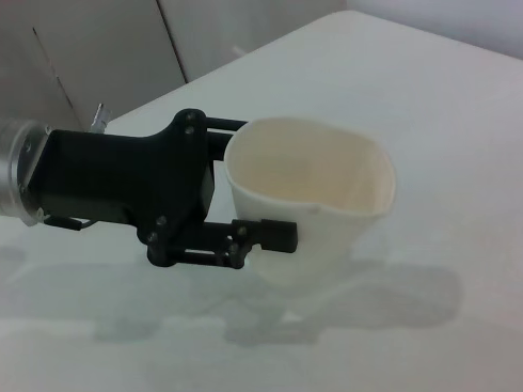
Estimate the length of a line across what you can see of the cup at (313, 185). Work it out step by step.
True size ≈ 7.7 cm
Opposite edges: (297, 119), (332, 262)
Size in the image = √((332 - 297)² + (262 - 119)²) = 147 px
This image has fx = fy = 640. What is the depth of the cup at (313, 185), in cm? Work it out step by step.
Distance from the camera = focal length · true size / size in the image = 640 · 7.7 / 147 = 33.5 cm
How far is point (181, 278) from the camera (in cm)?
46.1
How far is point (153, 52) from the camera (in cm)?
134.2
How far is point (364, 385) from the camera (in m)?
0.347
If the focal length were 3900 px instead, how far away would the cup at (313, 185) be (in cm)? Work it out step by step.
Distance from the camera = focal length · true size / size in the image = 3900 · 7.7 / 147 = 204.3 cm
